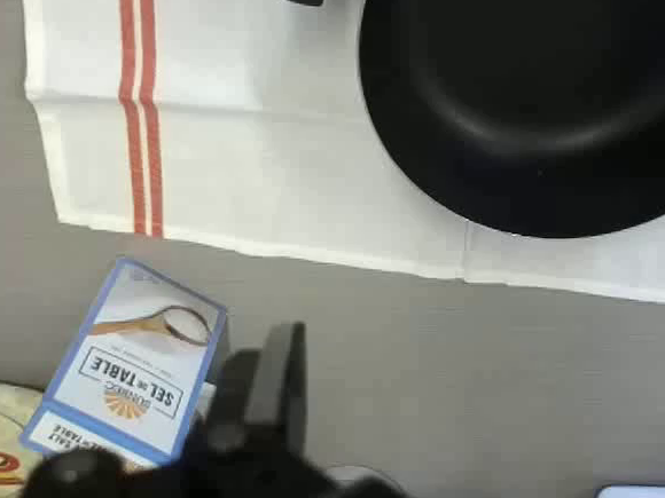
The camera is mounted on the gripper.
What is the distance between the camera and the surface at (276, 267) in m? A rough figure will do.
About 0.70 meters.
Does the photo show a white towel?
yes
